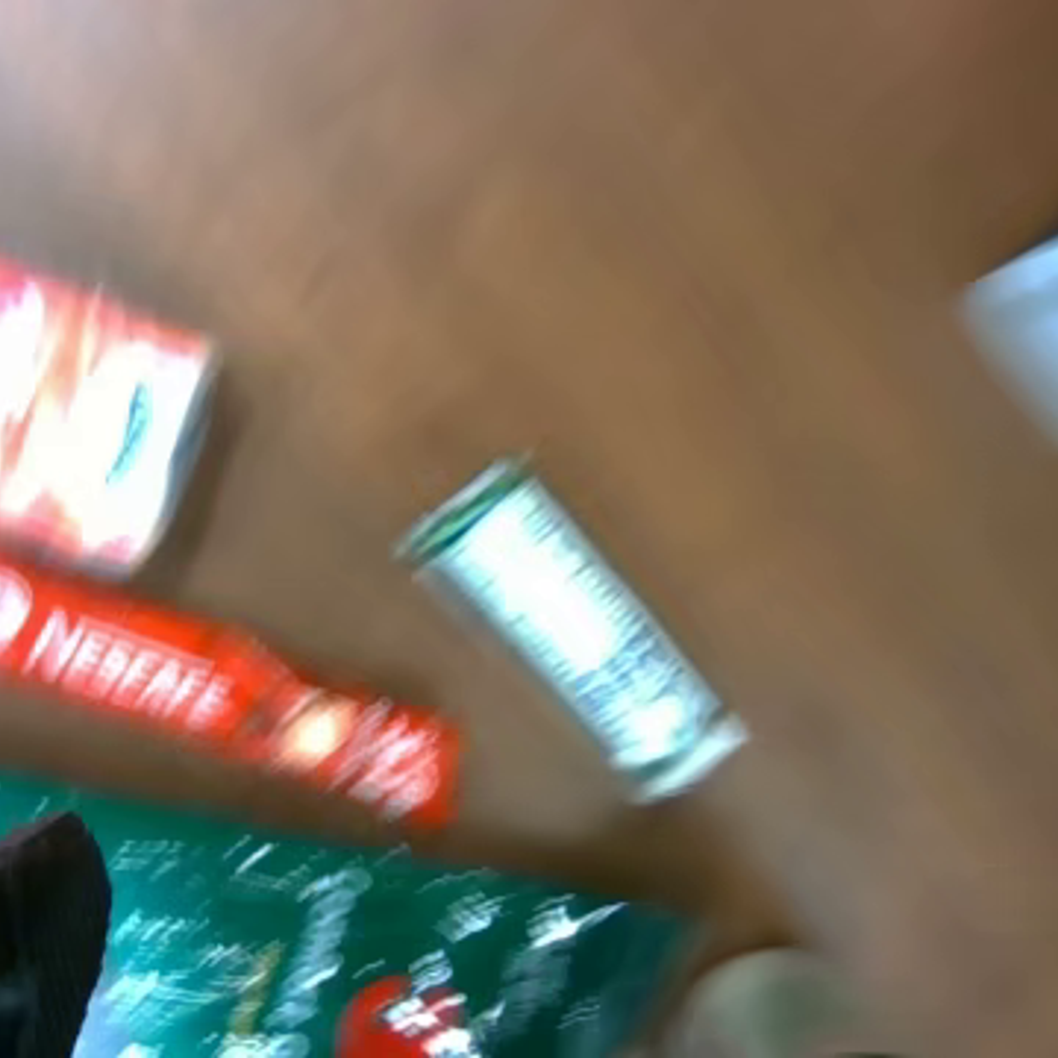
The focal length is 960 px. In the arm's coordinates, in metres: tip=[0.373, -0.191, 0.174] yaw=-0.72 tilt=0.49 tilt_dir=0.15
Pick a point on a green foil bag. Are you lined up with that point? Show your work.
Green foil bag: at (283, 936)
Going straight down, the gripper lands at: (386, 592)
Gap right in the picture ≈ -0.030 m
Gap up in the picture ≈ -0.087 m
Picture right, in the arm's axes = (cos(yaw), sin(yaw)) = (cos(-0.72), sin(-0.72)) = (0.752, -0.659)
Picture up, in the arm's axes = (-sin(yaw), cos(yaw)) = (0.659, 0.752)
Move = gap right · picture right + gap up · picture up = -0.030 · (0.752, -0.659) + (-0.087) · (0.659, 0.752) = (-0.080, -0.046) m
Target = tip + move = (0.373, -0.191) + (-0.080, -0.046) = (0.293, -0.237) m
Length of the move = √((-0.080)² + (-0.046)²) = 0.092 m
Lined up (within 0.02 m)? 0.092 ≥ 0.02, so no
